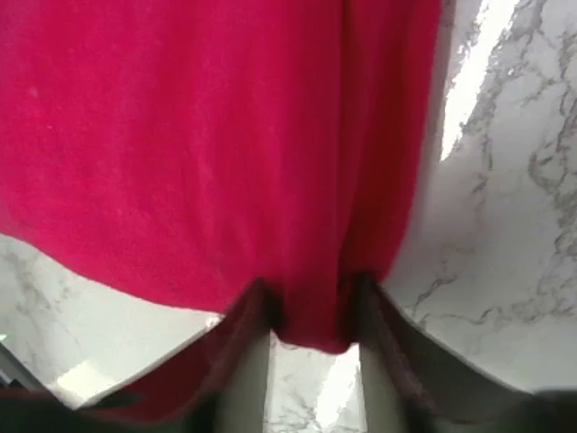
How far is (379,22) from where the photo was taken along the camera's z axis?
0.365 feet

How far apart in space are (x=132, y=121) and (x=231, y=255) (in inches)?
1.92

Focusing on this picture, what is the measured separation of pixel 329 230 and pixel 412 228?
2.2 centimetres

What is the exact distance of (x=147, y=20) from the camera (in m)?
0.15

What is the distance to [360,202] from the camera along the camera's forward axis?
0.13 m

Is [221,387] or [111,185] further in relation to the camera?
[111,185]

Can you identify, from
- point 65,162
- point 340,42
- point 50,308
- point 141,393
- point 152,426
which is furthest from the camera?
point 50,308

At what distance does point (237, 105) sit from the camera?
135mm

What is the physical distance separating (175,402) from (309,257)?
6.3 cm

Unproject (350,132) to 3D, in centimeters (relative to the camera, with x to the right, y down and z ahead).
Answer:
(1.4, -1.8, 12.2)

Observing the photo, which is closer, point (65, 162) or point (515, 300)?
point (515, 300)

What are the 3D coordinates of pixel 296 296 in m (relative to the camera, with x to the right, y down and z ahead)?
(0.002, 0.019, 0.137)

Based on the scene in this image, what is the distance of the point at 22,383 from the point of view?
1.140 ft

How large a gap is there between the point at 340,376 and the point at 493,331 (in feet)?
0.18

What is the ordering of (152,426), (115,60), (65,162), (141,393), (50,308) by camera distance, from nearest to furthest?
1. (152,426)
2. (141,393)
3. (115,60)
4. (65,162)
5. (50,308)

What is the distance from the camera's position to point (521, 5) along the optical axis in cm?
10.3

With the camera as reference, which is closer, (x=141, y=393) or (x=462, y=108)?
(x=141, y=393)

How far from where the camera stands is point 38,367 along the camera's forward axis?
0.32m

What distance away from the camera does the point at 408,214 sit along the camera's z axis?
0.13 m

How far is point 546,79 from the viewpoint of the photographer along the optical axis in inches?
4.15

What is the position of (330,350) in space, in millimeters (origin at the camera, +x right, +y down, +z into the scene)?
(11, 35, 147)

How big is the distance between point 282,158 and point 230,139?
0.02m

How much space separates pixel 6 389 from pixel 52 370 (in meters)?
0.08
